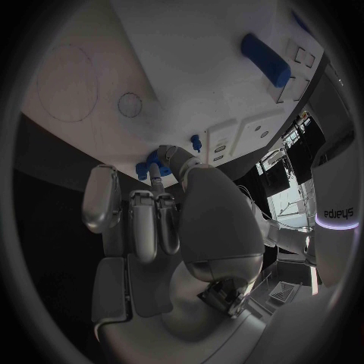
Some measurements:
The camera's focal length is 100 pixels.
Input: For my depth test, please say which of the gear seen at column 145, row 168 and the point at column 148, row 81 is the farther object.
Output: The gear seen at column 145, row 168.
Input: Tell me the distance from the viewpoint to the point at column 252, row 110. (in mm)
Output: 119 mm.
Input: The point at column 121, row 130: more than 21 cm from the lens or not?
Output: No.
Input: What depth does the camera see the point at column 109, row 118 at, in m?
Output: 0.079 m.
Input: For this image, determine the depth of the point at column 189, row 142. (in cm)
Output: 15.8 cm.
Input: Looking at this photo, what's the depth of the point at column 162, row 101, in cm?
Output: 7.8 cm.
